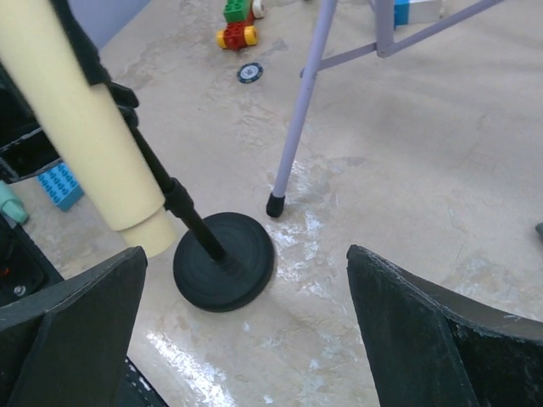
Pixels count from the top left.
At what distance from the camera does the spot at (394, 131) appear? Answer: 17.3in
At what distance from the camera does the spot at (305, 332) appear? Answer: 14.1in
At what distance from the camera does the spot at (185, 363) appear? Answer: 14.6in
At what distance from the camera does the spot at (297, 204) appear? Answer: 16.8in
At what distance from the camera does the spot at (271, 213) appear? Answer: 16.4in
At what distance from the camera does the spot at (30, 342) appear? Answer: 2.9in
